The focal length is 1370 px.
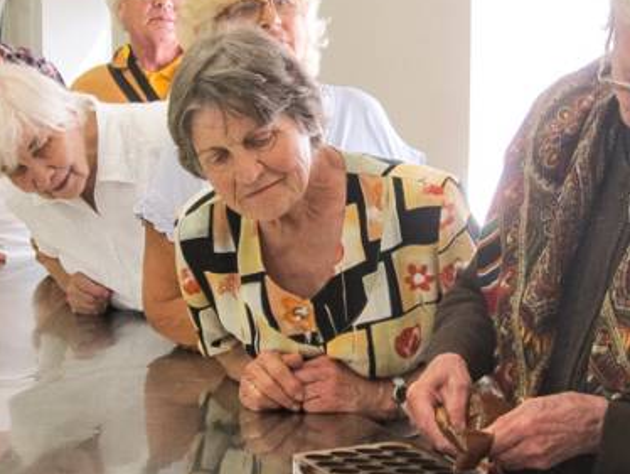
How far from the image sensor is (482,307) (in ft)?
6.00

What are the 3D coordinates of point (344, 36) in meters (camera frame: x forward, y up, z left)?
(4.39, 0.65, -0.09)

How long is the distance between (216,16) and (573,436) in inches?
57.1

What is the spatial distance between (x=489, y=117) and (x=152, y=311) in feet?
4.99

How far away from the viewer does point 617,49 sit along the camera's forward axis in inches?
57.8

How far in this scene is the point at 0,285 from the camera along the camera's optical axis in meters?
3.45

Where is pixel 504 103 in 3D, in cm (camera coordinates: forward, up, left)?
(376, 37, -52)

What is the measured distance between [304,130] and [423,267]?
274mm

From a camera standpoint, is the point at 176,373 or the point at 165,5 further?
the point at 165,5

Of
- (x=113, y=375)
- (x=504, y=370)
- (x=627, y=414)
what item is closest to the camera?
(x=627, y=414)

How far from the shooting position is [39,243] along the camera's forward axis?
3296mm

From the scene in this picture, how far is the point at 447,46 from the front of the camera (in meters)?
3.81

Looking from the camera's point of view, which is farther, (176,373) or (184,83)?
(176,373)

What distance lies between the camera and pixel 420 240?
205 centimetres

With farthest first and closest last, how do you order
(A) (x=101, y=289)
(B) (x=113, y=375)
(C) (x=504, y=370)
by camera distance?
(A) (x=101, y=289) → (B) (x=113, y=375) → (C) (x=504, y=370)

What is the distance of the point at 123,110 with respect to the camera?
3.00m

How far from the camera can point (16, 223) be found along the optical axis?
13.6 feet

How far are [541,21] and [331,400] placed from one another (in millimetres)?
1975

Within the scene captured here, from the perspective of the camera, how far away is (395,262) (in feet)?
6.71

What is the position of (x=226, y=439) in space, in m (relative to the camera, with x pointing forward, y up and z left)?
(1.94, -0.28, 0.12)

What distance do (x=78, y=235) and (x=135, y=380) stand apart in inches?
31.5

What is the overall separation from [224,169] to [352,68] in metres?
2.47

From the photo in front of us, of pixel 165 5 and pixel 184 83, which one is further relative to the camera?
pixel 165 5
